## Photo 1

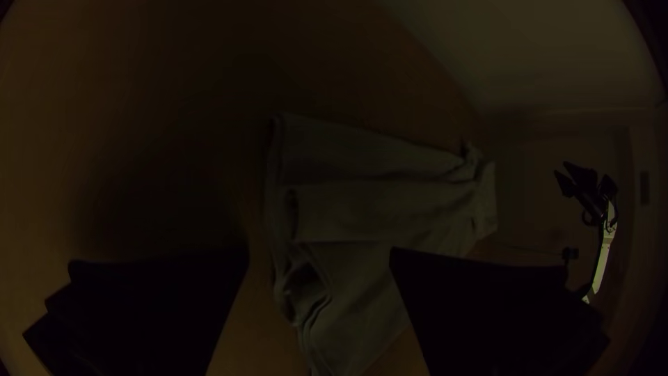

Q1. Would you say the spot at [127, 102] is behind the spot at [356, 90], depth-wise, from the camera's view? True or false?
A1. false

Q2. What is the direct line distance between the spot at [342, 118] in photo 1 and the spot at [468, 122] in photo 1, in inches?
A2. 21.7 inches

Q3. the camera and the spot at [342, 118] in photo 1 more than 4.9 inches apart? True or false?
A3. true

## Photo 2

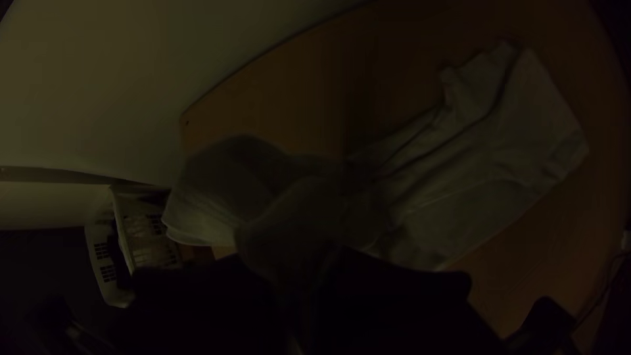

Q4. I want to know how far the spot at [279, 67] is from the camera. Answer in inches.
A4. 13.4 inches

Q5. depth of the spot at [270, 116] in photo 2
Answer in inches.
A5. 13.3 inches

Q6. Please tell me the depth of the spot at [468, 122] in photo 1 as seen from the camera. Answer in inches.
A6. 21.2 inches

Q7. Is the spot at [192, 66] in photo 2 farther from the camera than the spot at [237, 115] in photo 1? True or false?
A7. true

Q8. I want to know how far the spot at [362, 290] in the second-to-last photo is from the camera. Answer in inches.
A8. 5.7 inches

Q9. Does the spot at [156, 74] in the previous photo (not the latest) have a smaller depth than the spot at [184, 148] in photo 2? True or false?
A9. true

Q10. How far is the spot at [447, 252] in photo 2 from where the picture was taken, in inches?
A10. 9.3 inches

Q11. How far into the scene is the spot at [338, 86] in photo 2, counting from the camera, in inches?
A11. 11.9 inches

